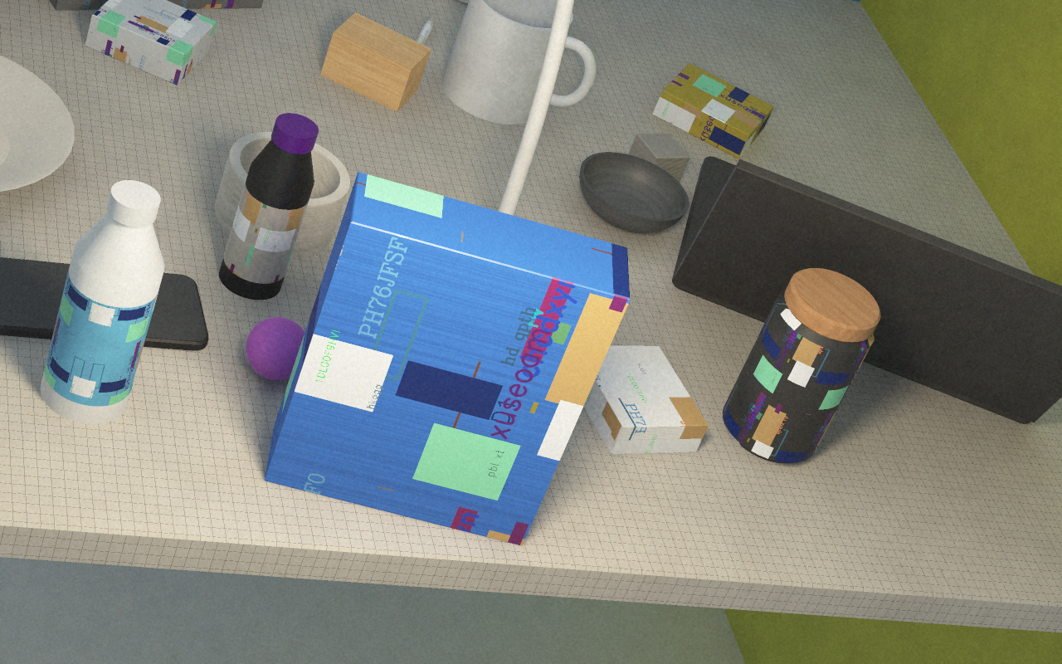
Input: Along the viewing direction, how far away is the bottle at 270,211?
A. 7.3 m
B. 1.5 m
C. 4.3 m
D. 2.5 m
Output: B.
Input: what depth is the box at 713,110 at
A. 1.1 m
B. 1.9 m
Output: B.
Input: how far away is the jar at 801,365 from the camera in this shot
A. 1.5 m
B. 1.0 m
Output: A.
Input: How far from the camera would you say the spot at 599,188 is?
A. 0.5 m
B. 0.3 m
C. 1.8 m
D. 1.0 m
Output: C.
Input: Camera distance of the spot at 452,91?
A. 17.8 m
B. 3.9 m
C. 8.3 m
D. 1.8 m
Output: D.
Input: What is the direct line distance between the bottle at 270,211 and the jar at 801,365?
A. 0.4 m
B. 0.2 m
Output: A.
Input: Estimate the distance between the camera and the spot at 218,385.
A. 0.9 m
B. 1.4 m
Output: B.
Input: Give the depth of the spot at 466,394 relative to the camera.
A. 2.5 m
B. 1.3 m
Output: B.
